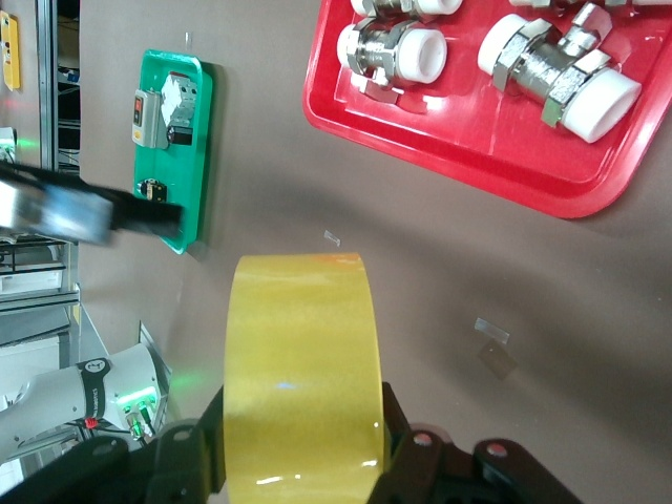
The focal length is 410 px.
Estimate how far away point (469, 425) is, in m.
0.37
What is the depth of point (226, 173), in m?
0.65
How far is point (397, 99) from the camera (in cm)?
40.0
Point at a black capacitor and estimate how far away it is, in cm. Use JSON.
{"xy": [179, 135], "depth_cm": 66.3}
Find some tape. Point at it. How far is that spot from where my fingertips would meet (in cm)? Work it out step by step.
Where the fingertips would meet: pixel (311, 401), depth ~ 16.4 cm
Tape: pixel (305, 427), depth ~ 12.3 cm
Forward = object depth - fingertip depth = 12.3 - 16.4 = -4.1 cm
Right of the fingertips ~ 0.1 cm
Down from the fingertips ~ -0.7 cm
Straight-line distance = sqrt(forward**2 + right**2 + down**2) = sqrt((-4.1)**2 + 0.1**2 + (-0.7)**2) = 4.2 cm
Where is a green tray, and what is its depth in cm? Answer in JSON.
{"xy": [179, 167], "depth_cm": 75.3}
